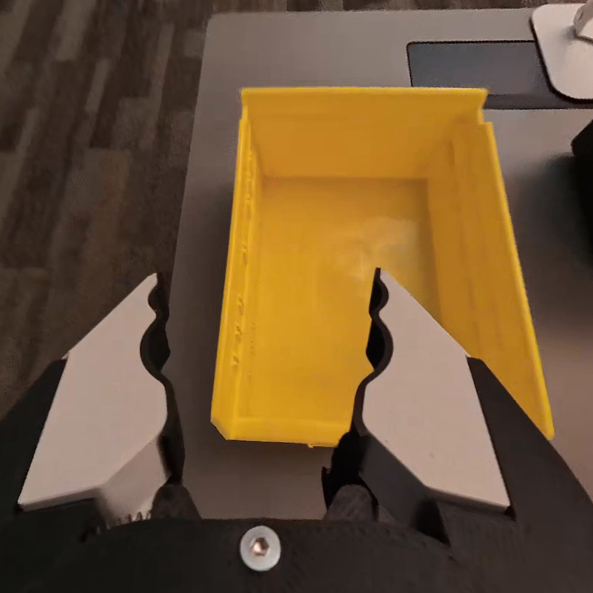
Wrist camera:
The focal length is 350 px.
The range from the camera to the yellow bin at (483, 229) is 11.8 inches.
The camera sees the wood-look floor at (10, 111) at a depth of 54.3 inches.
Along the camera's viewing axis, the spot at (33, 369) is 39.8 inches out.
In terms of distance to the camera, between the spot at (555, 181) and the spot at (63, 346) the larger belongs to the spot at (63, 346).
The 3D distance between the wood-look floor at (10, 111) and the yellow bin at (483, 229) comes to 73.1 inches.
In this image, the depth of the spot at (15, 249) is roughly 45.4 inches.
